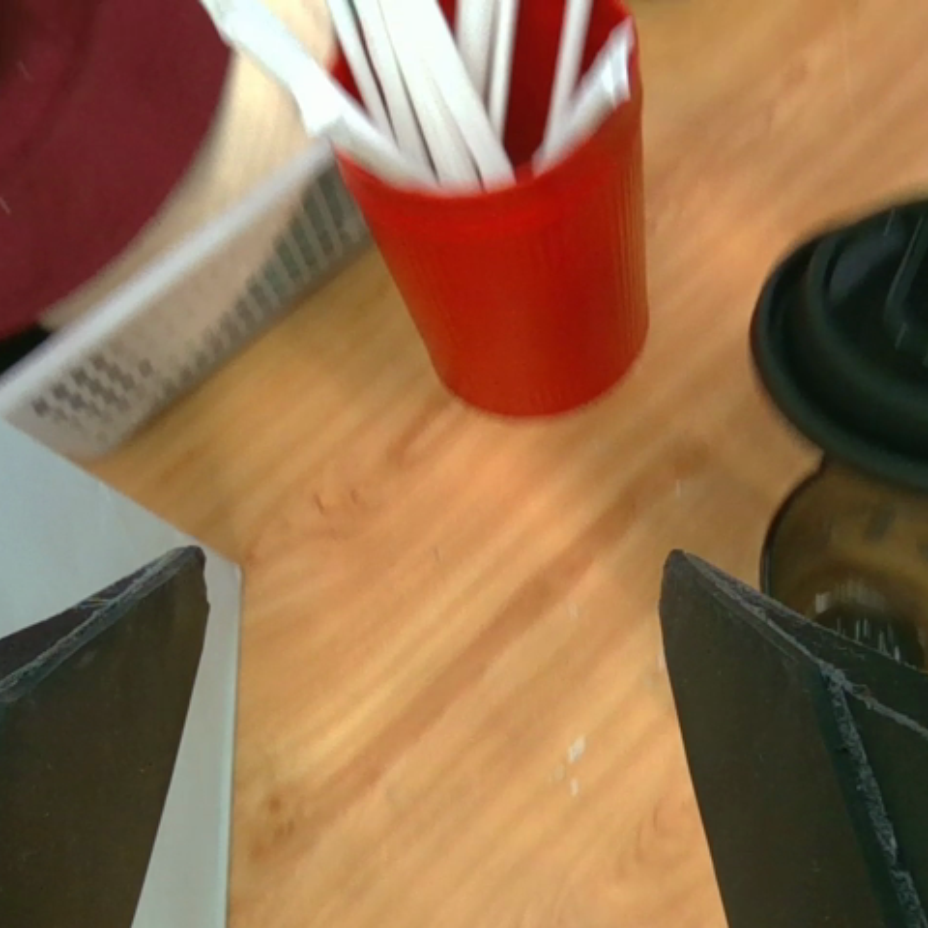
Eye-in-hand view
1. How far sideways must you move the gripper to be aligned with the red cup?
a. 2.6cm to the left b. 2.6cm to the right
b.
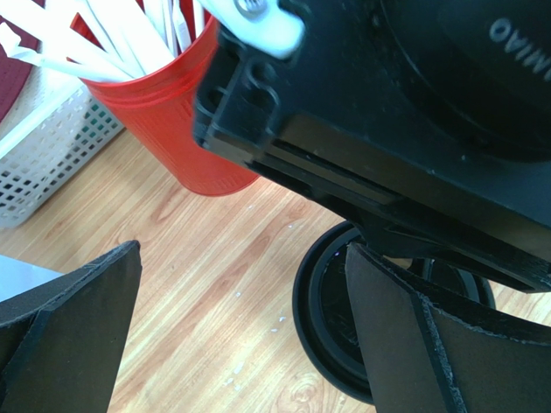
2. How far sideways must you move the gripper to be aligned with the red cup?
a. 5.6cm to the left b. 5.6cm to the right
a.
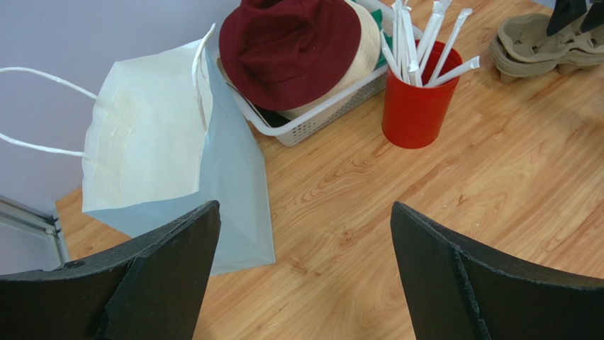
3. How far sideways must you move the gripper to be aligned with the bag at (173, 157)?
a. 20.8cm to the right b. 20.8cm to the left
b.
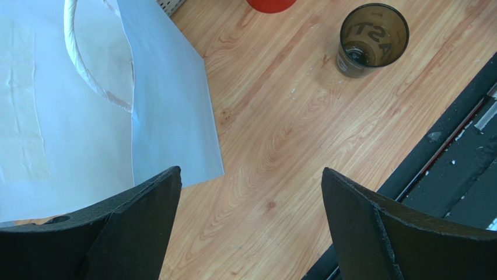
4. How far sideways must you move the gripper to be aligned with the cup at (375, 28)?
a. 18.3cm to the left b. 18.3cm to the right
b.
